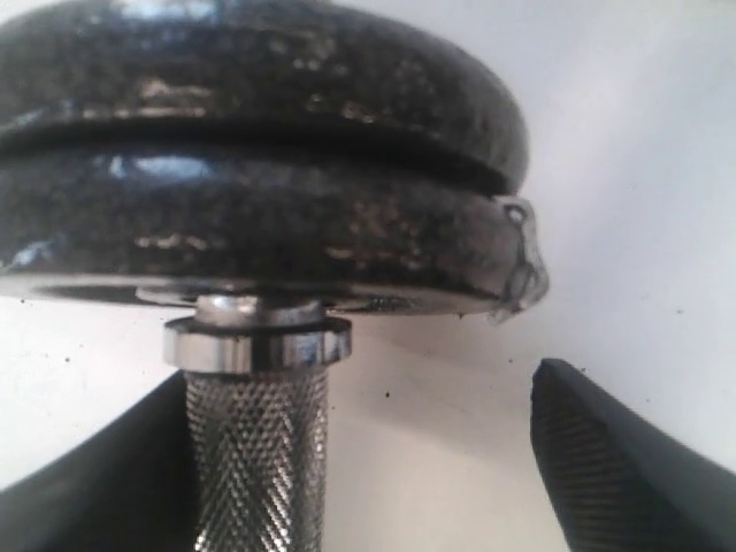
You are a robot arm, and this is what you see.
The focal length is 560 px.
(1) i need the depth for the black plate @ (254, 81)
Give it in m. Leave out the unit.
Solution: 0.06
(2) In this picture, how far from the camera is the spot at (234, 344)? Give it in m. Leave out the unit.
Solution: 0.08
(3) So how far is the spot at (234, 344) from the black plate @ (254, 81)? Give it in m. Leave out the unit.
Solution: 0.04
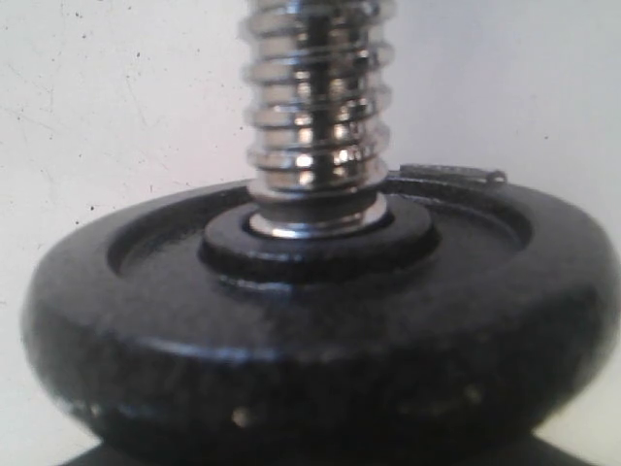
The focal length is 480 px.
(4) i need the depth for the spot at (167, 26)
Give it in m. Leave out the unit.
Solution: 0.18
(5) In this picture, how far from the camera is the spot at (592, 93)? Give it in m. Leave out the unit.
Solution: 0.14
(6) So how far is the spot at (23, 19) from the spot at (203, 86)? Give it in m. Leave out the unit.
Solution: 0.08
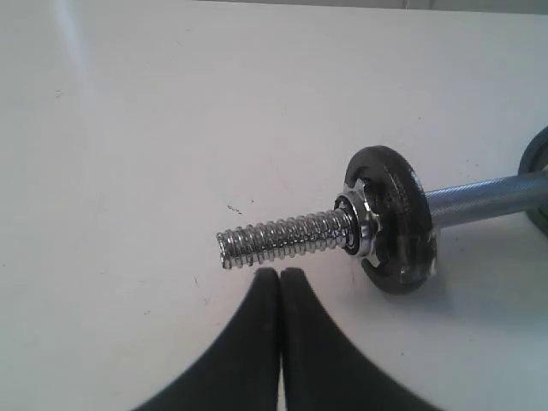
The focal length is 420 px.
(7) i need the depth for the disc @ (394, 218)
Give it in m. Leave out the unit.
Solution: 0.22
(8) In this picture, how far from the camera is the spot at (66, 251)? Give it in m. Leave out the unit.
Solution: 0.28
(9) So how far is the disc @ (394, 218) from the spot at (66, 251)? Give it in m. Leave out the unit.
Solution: 0.21
